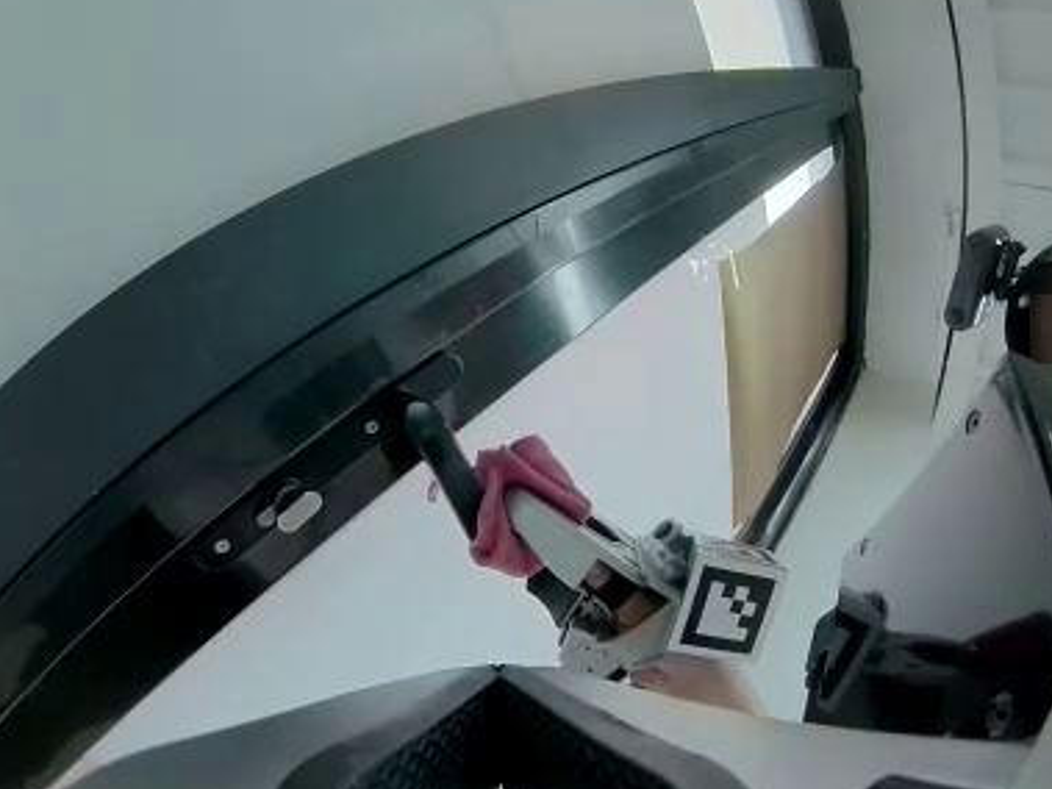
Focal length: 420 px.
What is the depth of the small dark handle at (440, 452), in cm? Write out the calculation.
Real size ≈ 8.5 cm
Edges: (412, 404), (479, 516)
Size in the image = √((479 - 412)² + (516 - 404)²) = 131 px
Depth = focal length × real size / size in the image = 420 × 8.5 / 131 = 27.3 cm
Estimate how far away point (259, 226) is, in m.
0.162
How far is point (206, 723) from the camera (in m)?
0.247
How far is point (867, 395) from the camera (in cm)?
102.1
